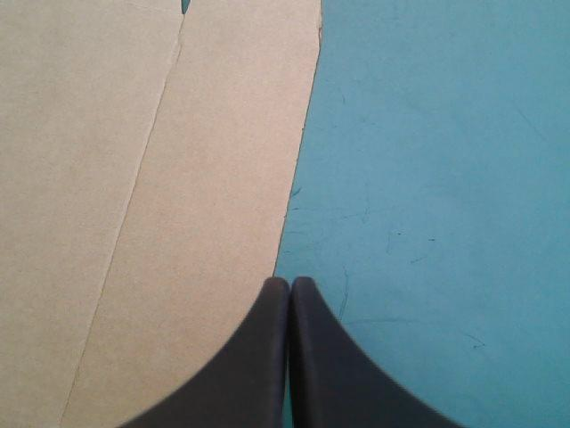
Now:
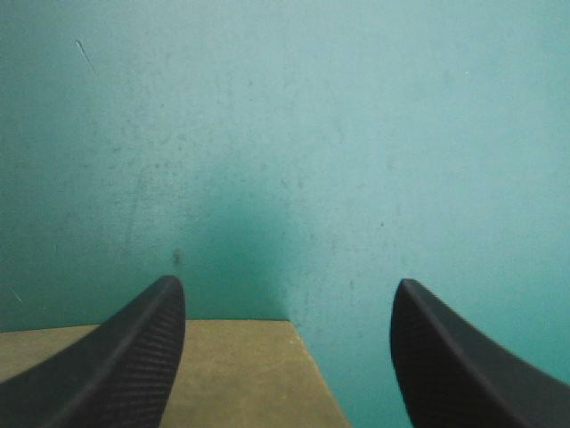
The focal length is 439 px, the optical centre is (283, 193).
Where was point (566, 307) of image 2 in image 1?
out of view
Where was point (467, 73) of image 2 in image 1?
out of view
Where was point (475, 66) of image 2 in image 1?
out of view
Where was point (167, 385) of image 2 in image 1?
on the gripper
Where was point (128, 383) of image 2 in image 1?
on the gripper
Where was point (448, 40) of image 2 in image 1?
out of view
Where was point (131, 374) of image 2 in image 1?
on the gripper
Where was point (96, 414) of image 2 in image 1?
on the gripper
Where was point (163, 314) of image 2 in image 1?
on the gripper
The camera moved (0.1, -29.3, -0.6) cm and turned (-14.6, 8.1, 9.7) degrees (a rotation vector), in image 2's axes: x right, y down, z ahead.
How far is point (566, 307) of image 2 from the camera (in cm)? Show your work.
Match in image 1: out of view, so can't triangulate
Estimated depth ≈ 29.9 cm
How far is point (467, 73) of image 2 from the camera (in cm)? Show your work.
Match in image 1: out of view, so can't triangulate
Estimated depth ≈ 29.3 cm
